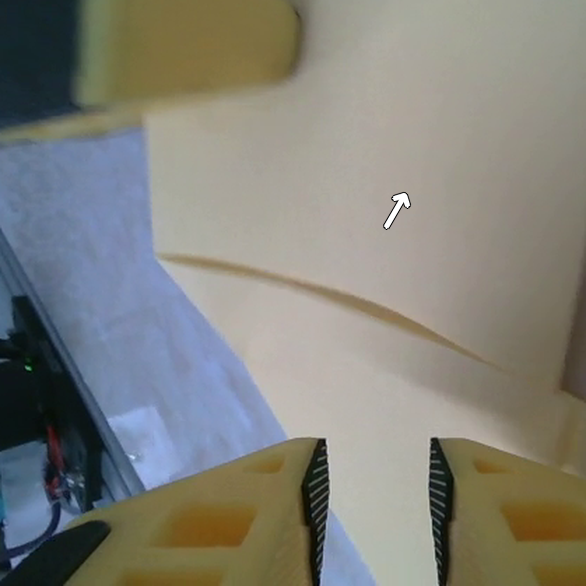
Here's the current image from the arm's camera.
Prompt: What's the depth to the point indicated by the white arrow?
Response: 4.8 inches

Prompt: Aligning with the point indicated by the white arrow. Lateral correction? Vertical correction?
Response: right 0.2 inches; up 1.3 inches

